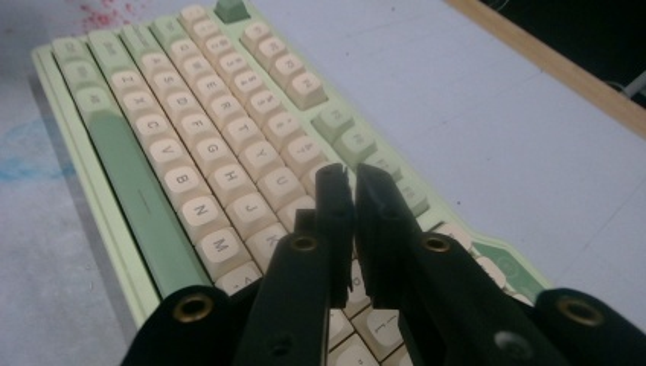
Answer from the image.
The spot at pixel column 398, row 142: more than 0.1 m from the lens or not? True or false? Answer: True.
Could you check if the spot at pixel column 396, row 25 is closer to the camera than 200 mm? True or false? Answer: False.
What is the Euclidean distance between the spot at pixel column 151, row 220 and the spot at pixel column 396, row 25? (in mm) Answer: 288 mm.
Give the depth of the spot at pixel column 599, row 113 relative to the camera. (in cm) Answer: 29 cm.
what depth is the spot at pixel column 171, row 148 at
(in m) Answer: 0.16 m.
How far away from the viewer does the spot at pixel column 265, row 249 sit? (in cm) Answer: 14 cm.
